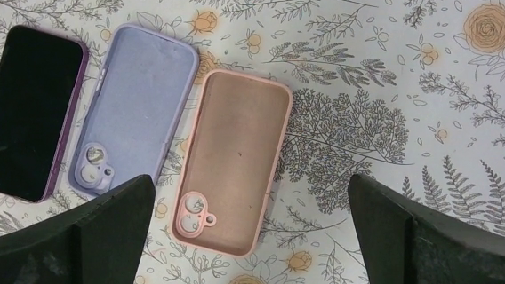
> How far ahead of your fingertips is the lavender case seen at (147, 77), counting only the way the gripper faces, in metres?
Something like 0.150 metres.
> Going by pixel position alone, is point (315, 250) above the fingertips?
No.
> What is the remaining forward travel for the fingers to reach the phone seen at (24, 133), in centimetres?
Estimated 11.7 centimetres.
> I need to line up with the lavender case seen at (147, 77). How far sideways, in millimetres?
87 millimetres left, roughly.
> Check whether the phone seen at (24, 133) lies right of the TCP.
No
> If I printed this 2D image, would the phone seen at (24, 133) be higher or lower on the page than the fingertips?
In the 2D image, the phone seen at (24, 133) appears higher than the fingertips.
